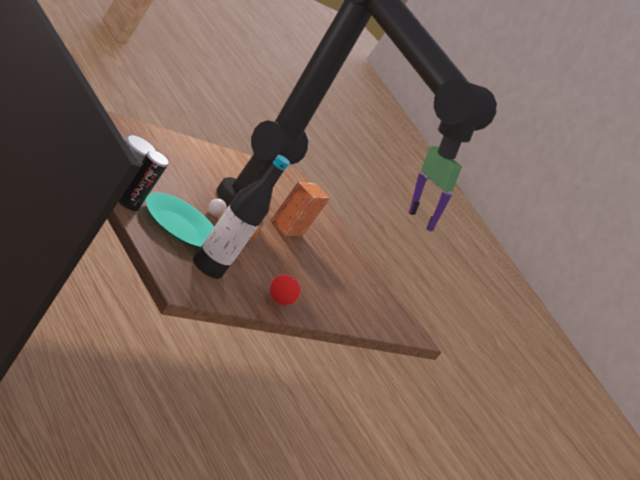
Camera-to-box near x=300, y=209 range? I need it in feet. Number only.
9.4
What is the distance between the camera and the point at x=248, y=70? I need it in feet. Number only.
20.2
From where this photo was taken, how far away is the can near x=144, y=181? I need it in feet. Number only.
8.1
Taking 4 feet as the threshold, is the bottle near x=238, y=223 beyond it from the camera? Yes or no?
Yes
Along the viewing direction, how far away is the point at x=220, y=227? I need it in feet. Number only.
8.0
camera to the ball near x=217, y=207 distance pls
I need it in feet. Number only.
8.9
